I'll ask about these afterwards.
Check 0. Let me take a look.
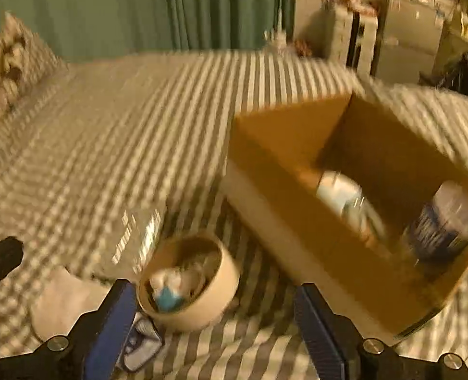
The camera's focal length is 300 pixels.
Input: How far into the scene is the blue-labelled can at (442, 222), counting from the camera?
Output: 8.7 inches
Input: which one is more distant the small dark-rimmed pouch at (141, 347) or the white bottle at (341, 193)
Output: The white bottle
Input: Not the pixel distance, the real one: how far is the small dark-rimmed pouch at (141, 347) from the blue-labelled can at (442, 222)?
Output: 11.2 inches
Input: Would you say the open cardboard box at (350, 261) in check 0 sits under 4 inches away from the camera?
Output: No
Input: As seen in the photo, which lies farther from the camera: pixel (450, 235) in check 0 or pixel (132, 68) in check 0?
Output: Pixel (132, 68) in check 0
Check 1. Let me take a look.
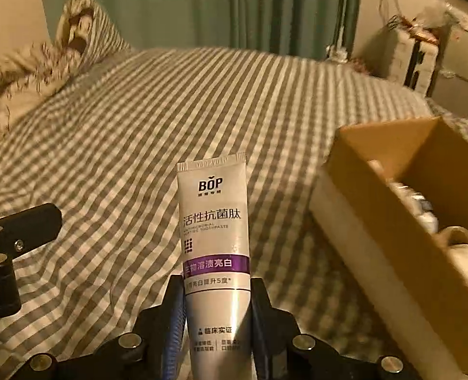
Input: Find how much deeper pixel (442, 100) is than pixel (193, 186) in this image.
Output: 51.4 inches
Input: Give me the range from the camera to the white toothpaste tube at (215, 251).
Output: 4.3 inches
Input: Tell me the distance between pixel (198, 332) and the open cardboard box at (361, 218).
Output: 6.2 inches
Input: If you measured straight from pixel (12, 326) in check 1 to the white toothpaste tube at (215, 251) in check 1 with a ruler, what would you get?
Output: 8.3 inches
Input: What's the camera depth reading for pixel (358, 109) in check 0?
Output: 12.8 inches
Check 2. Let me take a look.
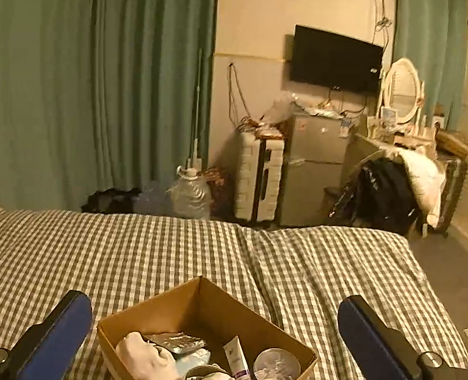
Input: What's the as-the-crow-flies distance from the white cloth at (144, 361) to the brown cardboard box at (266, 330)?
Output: 6.6 inches
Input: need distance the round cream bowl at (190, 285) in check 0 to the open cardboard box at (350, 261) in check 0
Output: 5.0 inches
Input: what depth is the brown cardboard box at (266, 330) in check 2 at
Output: 14.4 inches
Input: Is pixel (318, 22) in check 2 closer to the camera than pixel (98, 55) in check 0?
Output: No
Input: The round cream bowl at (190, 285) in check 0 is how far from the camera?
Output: 9.0 inches
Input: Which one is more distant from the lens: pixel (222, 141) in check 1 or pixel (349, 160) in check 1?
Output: Pixel (222, 141) in check 1
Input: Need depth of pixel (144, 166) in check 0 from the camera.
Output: 15.1 inches
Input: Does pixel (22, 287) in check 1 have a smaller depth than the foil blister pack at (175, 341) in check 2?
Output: Yes
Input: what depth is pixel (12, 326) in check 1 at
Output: 7.0 inches
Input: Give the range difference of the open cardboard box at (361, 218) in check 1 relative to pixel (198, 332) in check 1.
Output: 4.2 inches
